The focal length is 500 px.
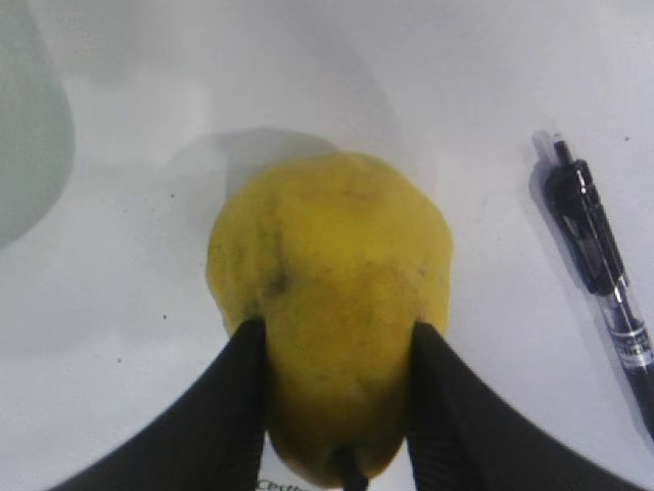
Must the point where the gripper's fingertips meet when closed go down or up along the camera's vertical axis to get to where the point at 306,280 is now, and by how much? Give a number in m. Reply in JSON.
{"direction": "up", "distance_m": 0.020}

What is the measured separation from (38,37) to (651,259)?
216 millimetres

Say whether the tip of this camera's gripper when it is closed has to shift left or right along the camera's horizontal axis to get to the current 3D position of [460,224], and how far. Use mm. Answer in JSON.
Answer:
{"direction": "right", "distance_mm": 44}

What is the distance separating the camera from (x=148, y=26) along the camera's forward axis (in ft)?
0.487

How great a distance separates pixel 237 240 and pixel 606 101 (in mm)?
131

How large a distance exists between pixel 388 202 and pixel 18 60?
0.115 meters

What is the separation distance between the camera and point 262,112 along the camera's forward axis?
158 millimetres

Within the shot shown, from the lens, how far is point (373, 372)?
10.0cm

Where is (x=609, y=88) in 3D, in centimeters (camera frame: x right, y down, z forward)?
(9.4, -4.7, 16.8)

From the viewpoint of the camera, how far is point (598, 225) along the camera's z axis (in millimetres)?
172

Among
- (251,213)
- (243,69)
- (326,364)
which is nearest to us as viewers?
(326,364)

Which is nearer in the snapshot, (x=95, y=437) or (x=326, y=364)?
(x=326, y=364)

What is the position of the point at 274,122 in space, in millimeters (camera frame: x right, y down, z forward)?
(-17, -34, 159)

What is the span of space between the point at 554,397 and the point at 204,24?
182 mm

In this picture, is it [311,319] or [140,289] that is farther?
[140,289]

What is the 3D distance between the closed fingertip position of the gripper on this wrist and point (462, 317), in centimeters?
7.8

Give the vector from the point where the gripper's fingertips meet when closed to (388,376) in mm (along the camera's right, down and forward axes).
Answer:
(10, -2, -19)

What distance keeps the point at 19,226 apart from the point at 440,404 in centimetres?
13.8

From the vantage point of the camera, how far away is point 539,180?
17.3 cm

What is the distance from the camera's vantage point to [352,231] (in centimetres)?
11.8

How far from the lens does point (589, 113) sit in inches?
6.68

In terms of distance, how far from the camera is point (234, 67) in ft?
0.504

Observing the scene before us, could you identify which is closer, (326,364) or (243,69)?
(326,364)

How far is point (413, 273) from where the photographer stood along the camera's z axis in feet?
0.406

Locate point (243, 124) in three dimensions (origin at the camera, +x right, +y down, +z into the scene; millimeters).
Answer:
(-26, -33, 158)

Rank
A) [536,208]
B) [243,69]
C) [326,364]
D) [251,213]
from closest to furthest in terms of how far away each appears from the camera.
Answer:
[326,364], [251,213], [243,69], [536,208]

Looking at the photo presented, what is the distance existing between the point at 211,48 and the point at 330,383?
106mm
